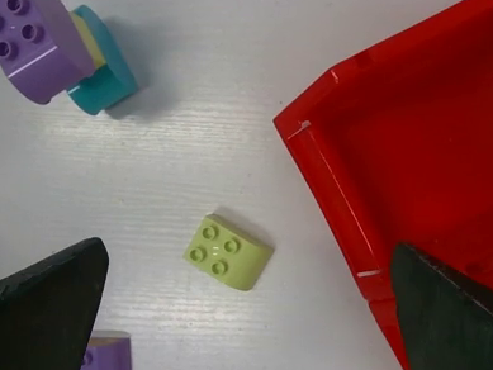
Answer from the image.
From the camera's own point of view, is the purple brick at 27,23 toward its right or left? left
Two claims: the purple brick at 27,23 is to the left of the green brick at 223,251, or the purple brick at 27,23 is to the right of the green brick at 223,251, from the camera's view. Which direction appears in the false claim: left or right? right
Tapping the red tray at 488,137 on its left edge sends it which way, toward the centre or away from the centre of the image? away from the centre
